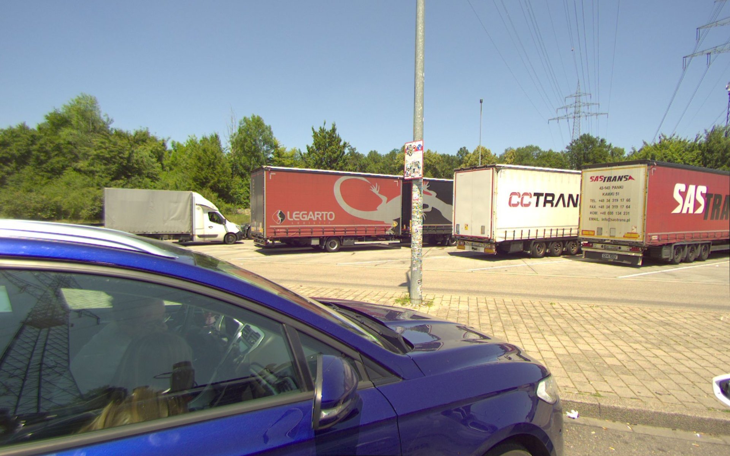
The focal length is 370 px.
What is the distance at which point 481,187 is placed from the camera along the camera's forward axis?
639 inches

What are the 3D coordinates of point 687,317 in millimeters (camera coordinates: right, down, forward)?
(4926, 1286, 5761)

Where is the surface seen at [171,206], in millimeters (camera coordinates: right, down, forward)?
(-11352, -1358, 21679)

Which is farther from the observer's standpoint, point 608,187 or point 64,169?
point 64,169

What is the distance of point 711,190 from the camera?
1736 cm

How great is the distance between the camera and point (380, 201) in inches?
807

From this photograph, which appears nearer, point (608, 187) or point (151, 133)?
point (608, 187)

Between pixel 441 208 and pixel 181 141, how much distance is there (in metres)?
36.2

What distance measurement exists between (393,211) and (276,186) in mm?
6745

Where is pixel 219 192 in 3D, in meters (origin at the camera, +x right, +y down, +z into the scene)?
(-15.08, -3.73, 38.09)

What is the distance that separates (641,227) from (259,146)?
1409 inches

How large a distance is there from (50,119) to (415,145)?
5311 centimetres

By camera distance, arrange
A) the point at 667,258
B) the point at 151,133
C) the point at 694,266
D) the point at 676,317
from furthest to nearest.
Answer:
the point at 151,133
the point at 667,258
the point at 694,266
the point at 676,317

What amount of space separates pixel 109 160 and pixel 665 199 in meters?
44.0

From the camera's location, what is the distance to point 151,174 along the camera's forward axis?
128 feet

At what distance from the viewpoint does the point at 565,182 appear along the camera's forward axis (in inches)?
718

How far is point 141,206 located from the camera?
20932mm

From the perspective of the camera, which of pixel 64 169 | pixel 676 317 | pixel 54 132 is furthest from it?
pixel 54 132

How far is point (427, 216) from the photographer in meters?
22.2

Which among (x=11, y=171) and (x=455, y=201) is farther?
(x=11, y=171)

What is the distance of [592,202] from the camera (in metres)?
15.8

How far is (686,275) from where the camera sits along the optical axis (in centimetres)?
1225

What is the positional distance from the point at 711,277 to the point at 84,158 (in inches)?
1857
